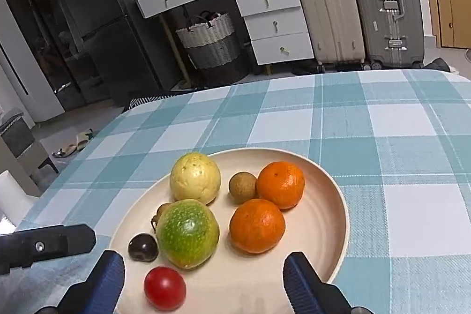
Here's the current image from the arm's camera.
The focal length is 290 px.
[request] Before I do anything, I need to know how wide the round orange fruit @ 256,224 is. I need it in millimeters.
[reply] 40 mm.
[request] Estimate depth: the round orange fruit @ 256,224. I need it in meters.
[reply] 0.207 m.
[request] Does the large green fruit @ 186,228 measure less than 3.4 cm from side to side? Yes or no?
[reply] No.
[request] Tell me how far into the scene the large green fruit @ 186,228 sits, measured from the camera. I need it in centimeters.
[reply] 21.3 cm.
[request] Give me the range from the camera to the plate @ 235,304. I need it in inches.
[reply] 7.8 in.
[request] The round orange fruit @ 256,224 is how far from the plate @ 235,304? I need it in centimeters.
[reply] 6.2 cm.
